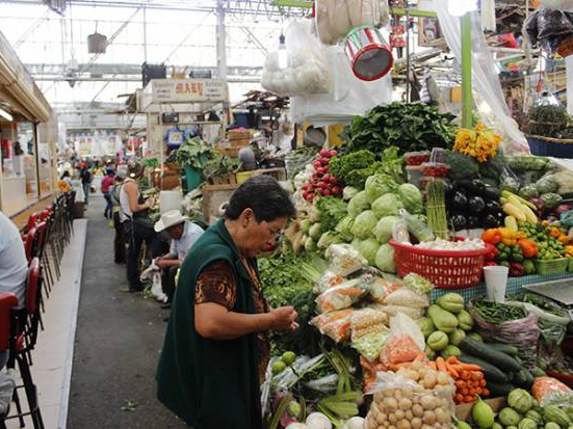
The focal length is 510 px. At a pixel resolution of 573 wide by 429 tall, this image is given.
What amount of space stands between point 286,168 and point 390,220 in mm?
2773

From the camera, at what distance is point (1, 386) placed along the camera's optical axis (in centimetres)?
219

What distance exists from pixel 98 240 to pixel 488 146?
10.5 m

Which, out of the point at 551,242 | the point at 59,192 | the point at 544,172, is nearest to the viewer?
the point at 551,242

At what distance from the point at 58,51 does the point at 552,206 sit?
2009 centimetres

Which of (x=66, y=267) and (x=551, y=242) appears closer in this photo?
(x=551, y=242)

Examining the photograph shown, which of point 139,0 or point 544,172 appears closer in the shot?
point 544,172

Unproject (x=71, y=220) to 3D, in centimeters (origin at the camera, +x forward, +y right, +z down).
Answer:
(1288, -550, 16)

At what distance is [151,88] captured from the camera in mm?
8325

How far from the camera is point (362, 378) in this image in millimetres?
2939

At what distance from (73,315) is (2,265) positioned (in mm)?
2936

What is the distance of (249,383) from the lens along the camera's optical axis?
203cm

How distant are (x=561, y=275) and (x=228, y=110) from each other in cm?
796

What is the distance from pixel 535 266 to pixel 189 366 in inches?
92.2

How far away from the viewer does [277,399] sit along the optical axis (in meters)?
2.87

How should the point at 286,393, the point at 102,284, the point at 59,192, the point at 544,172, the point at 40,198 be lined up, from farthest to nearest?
the point at 59,192
the point at 40,198
the point at 102,284
the point at 544,172
the point at 286,393

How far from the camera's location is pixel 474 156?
366 centimetres

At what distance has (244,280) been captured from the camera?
202 cm

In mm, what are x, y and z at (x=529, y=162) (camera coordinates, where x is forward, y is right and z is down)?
(4036, 1915, -409)

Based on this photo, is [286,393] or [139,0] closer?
[286,393]

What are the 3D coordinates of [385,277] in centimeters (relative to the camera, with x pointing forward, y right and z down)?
(331, 64, 41)

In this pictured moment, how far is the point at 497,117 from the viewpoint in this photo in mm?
4510

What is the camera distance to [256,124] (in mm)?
10451
